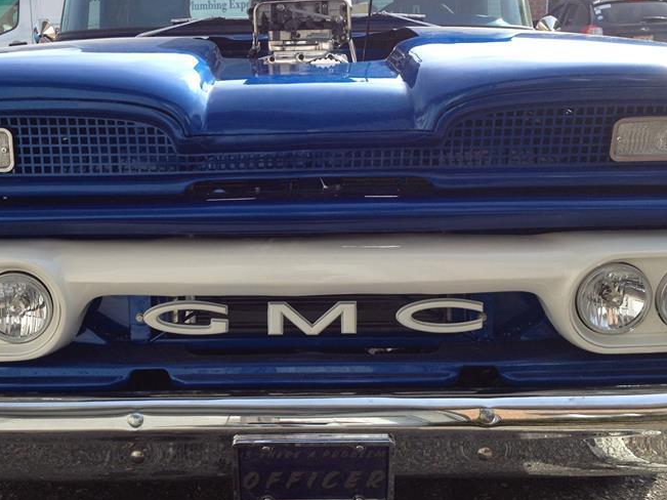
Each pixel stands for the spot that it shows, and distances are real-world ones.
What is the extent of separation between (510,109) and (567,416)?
0.71 m

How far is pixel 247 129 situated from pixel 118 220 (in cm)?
37

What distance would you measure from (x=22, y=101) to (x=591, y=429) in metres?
1.50

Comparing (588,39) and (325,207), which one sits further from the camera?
(588,39)

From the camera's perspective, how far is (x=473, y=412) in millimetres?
2032

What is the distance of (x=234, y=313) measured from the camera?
221cm

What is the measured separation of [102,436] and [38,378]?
26 cm

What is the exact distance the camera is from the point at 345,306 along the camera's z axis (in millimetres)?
2175

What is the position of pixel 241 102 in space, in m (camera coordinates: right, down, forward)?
(-0.22, -0.35, 2.07)

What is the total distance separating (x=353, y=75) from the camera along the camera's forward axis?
90.6 inches

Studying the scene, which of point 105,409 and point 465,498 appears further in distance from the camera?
point 465,498

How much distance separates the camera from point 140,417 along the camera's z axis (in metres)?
1.99

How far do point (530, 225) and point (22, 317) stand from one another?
1.22 metres

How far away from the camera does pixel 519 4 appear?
11.8 feet

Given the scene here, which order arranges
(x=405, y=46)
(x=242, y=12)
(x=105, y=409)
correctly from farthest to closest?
(x=242, y=12) > (x=405, y=46) > (x=105, y=409)

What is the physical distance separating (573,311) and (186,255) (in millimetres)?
913

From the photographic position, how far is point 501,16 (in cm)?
357

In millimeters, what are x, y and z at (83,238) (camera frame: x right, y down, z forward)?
(-599, -28, 2088)

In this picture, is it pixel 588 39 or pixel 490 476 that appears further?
pixel 588 39

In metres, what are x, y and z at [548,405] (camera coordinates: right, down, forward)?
(0.48, 0.35, 2.05)

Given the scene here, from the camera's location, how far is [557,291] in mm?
2099

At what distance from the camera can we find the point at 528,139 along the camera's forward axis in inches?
82.7

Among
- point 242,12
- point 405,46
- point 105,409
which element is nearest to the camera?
point 105,409
